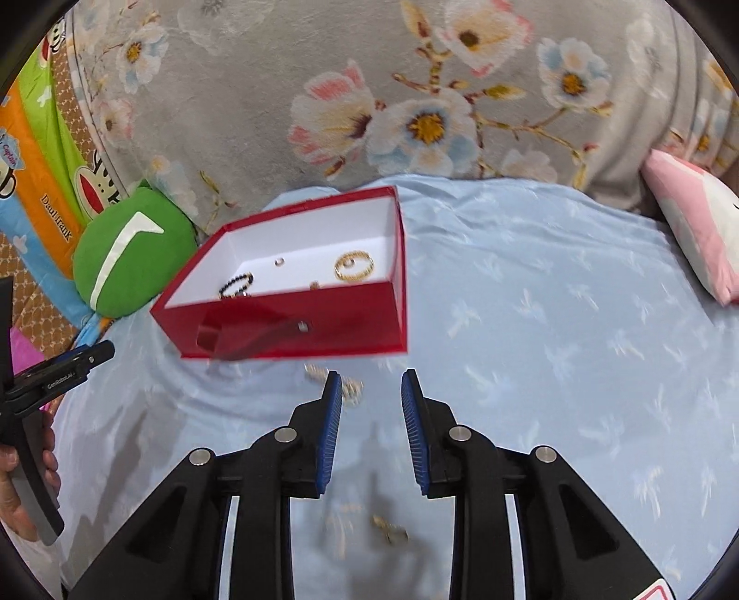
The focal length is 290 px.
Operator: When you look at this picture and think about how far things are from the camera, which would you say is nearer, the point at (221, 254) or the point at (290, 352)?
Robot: That would be the point at (290, 352).
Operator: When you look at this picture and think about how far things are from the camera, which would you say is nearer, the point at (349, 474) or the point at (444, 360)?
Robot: That would be the point at (349, 474).
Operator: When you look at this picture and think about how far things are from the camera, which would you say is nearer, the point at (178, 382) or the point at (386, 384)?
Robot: That would be the point at (386, 384).
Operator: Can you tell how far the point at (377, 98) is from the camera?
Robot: I'd estimate 0.399 metres.
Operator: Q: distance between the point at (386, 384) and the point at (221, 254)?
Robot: Around 0.392 metres.
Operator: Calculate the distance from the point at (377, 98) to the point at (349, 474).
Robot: I get 0.540 metres.
